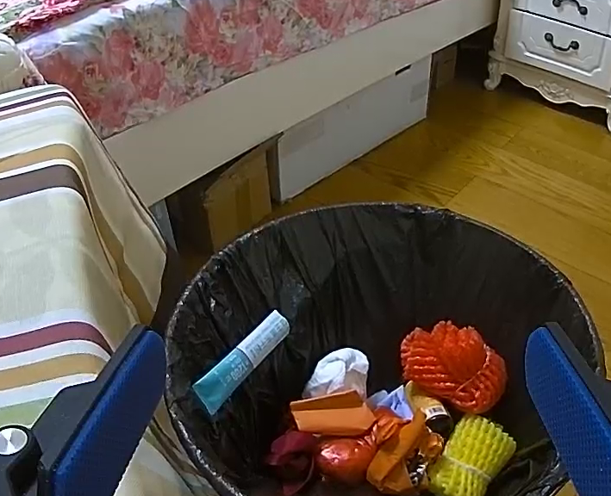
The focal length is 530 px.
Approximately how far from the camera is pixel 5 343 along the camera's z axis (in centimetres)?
23.1

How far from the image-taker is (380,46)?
1265mm

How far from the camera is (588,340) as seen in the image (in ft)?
1.002

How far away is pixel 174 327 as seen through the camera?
0.327 m

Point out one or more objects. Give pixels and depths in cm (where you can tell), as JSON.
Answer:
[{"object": "nightstand", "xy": [574, 25], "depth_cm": 147.2}, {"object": "yellow foam net", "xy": [471, 464]}, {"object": "orange net ball", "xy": [452, 366]}, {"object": "wooden floor", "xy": [518, 172], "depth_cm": 143.6}, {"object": "trash bin", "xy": [518, 258], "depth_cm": 37.5}, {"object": "white crumpled tissue", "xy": [336, 373], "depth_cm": 39.2}]

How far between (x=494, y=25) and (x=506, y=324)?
169.8cm

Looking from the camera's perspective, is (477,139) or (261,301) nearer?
(261,301)

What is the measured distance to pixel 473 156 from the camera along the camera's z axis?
1500mm

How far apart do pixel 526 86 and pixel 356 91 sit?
95.0 centimetres

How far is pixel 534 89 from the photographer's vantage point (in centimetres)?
171.7

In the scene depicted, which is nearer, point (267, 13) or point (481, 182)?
point (267, 13)

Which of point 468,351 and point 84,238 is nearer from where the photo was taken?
point 84,238

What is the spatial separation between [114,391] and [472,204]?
1332 mm

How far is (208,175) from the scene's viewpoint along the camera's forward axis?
1.078 m

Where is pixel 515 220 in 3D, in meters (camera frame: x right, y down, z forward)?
(0.533, -0.065, 1.278)

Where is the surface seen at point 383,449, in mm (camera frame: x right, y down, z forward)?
(51, 138, 340)

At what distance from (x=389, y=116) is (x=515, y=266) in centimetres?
120.5

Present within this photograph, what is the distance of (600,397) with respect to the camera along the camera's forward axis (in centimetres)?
7.9
